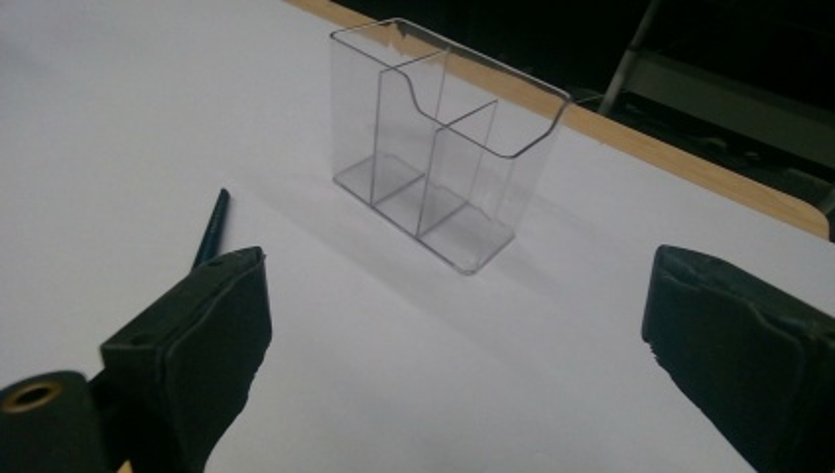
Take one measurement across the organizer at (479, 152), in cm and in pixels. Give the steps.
Real size ≈ 11.4 cm
Edges: (386, 216), (462, 47)
Apparent size = √((462 − 386)² + (216 − 47)²) = 185 px
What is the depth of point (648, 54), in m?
1.49
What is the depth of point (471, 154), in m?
0.21
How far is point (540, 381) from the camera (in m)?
0.22
